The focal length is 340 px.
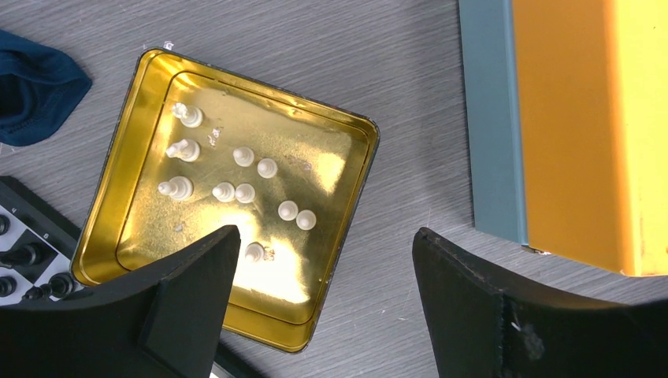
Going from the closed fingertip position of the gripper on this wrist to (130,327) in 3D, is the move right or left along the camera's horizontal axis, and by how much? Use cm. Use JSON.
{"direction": "left", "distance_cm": 3.8}

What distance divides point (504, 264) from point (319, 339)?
167 mm

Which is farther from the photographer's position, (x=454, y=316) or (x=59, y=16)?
(x=59, y=16)

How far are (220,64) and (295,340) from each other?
22.4 cm

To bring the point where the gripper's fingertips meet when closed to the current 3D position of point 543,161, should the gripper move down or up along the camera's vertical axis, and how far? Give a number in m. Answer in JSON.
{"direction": "up", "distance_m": 0.036}

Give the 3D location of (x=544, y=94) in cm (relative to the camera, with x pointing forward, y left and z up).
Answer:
(17.8, -11.3, 5.2)

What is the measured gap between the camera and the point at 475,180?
273 mm

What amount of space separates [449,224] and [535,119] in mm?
118

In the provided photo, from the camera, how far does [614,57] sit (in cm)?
13.6

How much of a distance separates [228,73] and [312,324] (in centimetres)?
18.2

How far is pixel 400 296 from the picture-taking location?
0.284 m

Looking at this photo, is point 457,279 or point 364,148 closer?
point 457,279

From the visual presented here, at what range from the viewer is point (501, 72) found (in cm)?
21.9

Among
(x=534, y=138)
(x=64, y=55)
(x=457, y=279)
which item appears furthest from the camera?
(x=64, y=55)

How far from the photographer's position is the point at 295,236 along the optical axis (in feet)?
0.909

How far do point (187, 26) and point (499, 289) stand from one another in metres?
0.298

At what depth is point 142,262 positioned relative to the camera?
0.276 m

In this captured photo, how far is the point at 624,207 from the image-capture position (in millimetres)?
136

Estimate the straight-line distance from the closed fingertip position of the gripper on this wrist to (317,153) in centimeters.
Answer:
13.7

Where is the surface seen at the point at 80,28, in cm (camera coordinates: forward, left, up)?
(27.6, 20.4, 13.5)

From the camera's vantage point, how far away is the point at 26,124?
10.48 inches

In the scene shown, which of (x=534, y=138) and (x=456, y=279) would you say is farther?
(x=534, y=138)

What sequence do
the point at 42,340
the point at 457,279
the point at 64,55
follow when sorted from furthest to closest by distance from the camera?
the point at 64,55
the point at 457,279
the point at 42,340

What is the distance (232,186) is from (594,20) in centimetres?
24.1

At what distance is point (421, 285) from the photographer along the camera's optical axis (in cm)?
13.6

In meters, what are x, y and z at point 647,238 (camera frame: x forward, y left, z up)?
(0.135, -0.127, -0.018)

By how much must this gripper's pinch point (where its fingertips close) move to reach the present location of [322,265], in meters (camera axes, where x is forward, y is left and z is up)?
(0.128, 0.003, -0.041)
